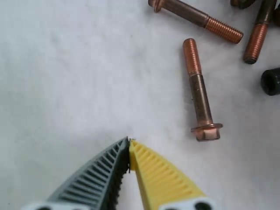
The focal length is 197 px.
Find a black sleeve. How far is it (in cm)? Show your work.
Position in the image: (272, 80)
Endpoints: (270, 69), (270, 95)
Apparent size = 95 − 69 = 26 px
Physical size ≈ 1.9 cm
Distance = focal length × physical size ÷ apparent size = 197 × 1.9 ÷ 26 = 14.4 cm
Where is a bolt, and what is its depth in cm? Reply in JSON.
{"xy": [258, 30], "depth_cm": 15.0}
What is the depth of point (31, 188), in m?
0.16
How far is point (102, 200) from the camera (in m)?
0.09
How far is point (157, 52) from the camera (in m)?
0.16
